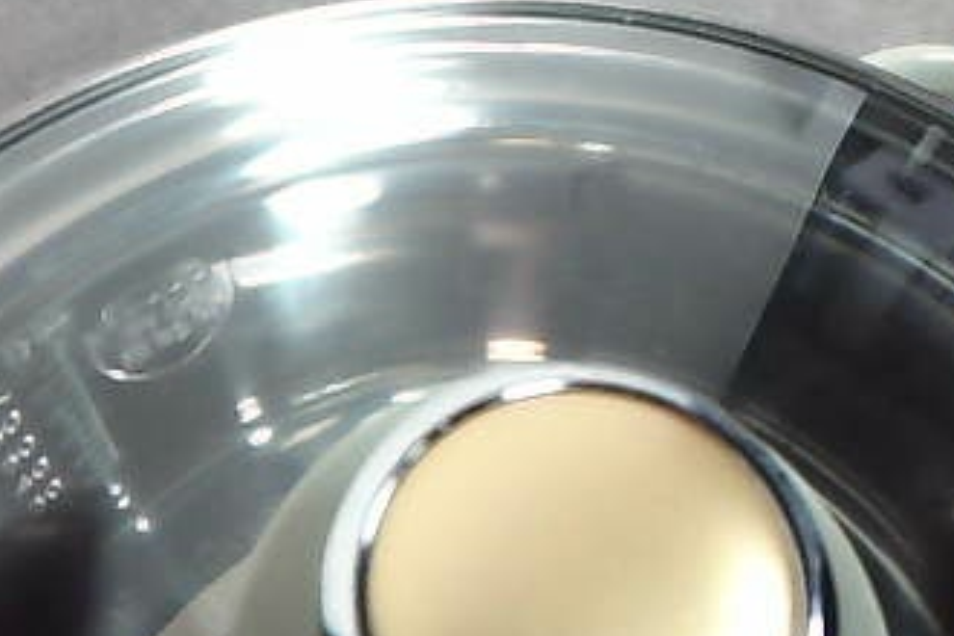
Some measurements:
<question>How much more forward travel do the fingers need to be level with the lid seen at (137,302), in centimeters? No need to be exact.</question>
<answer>7 cm</answer>
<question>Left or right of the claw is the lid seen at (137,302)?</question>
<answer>left</answer>
